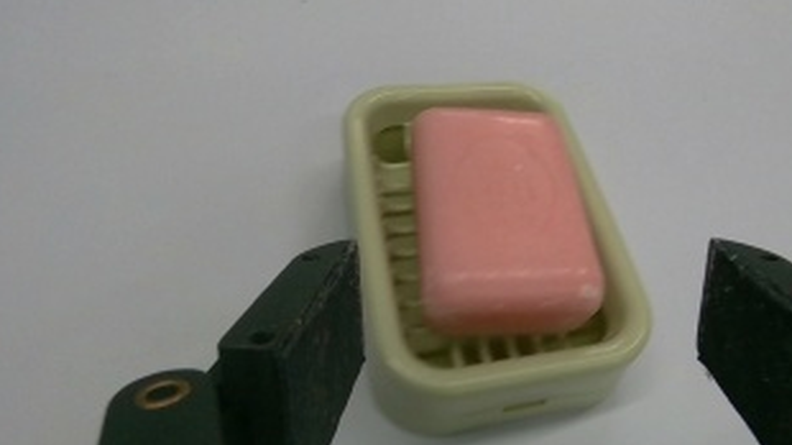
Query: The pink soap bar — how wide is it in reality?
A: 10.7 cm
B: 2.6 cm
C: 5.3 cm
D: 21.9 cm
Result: C: 5.3 cm
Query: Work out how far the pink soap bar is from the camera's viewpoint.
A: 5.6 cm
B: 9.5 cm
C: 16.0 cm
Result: C: 16.0 cm
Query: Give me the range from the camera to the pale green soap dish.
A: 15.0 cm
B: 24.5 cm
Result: A: 15.0 cm
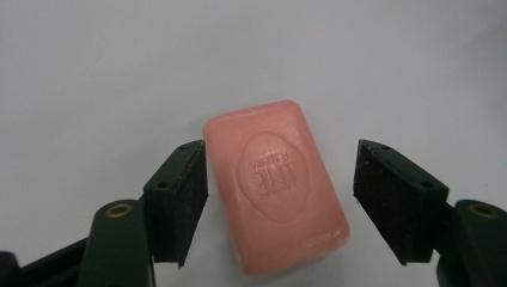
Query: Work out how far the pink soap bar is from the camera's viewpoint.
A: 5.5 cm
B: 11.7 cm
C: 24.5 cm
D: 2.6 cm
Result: B: 11.7 cm
